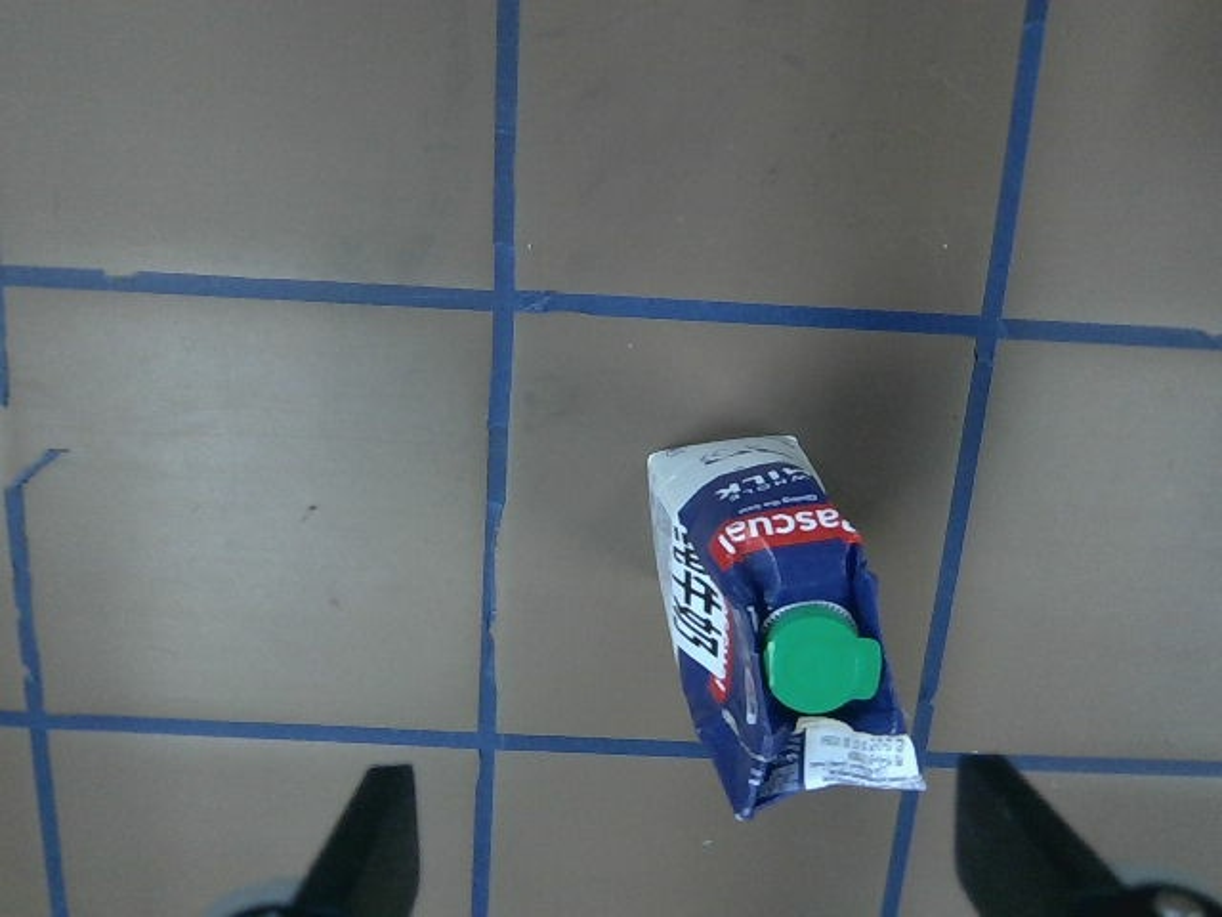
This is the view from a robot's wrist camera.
To fit around the green cap, the fingers should spread 3 centimeters.
